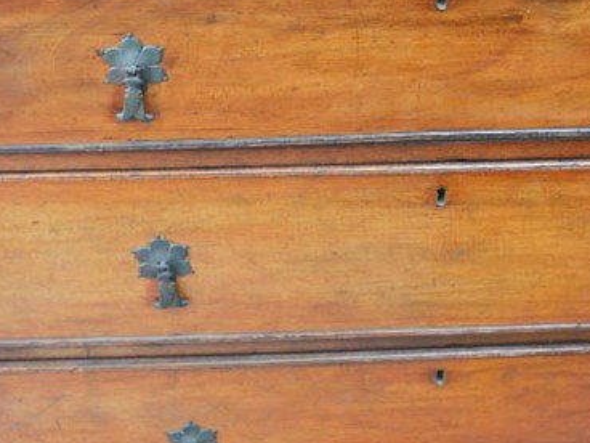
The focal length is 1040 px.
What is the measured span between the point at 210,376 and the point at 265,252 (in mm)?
211

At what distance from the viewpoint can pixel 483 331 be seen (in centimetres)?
135

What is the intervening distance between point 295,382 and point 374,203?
0.30 metres

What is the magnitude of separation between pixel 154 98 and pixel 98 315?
12.6 inches

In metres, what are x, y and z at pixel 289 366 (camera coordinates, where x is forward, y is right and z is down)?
(1.38, -0.01, 0.19)

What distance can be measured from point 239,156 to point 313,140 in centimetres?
9

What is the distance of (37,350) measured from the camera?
1372 millimetres

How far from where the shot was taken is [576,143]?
3.90 feet

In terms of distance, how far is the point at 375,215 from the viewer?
4.10 ft

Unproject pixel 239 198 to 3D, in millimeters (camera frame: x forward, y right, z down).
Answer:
(1241, -65, -28)

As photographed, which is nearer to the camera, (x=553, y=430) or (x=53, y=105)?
(x=53, y=105)

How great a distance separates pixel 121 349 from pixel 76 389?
0.09m

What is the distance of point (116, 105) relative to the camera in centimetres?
117

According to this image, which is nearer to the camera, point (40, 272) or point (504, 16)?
point (504, 16)

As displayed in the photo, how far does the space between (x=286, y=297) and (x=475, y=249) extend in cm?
24

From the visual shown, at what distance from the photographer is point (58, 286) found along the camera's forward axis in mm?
1318

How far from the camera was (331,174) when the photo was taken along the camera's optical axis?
47.8 inches

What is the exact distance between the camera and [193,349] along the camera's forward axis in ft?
4.49

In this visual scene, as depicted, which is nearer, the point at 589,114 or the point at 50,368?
the point at 589,114

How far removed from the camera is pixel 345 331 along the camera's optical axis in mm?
1351

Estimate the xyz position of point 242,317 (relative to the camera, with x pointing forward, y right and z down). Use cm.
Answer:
(134, -6, 12)
